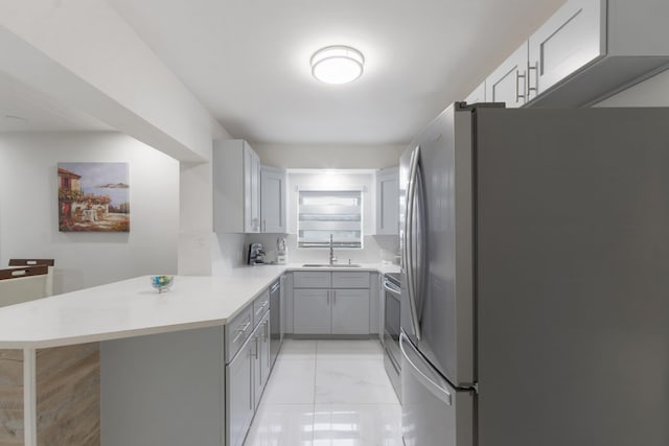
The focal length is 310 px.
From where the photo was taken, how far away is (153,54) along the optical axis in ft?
6.15

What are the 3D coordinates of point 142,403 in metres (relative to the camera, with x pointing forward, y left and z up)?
(1.54, 0.97, -0.91)

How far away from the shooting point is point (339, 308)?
3793mm

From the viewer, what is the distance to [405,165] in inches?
69.1

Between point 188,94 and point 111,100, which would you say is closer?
point 111,100

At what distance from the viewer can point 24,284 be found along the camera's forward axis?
288 centimetres

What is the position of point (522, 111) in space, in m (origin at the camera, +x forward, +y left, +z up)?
(1.11, -0.68, 0.41)

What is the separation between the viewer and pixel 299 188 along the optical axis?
14.6ft

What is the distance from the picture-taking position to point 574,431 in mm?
1083

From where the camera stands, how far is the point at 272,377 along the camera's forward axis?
2803 mm

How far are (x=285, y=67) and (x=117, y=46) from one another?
37.2 inches

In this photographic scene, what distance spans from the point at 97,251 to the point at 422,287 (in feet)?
12.2

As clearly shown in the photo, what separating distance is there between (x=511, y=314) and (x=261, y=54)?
1.95m

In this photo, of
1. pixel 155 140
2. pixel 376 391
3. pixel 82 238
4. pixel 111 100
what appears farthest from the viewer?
pixel 82 238

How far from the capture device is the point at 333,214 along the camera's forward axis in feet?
14.7

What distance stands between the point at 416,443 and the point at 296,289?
8.13ft

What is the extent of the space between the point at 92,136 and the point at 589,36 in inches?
174

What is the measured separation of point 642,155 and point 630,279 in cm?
44

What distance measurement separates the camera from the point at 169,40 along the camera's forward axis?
5.78ft

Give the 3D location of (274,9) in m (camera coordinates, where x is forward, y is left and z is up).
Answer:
(1.52, 0.30, 1.06)

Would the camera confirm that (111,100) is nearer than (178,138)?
Yes

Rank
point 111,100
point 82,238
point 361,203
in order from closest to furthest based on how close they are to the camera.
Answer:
point 111,100 < point 82,238 < point 361,203
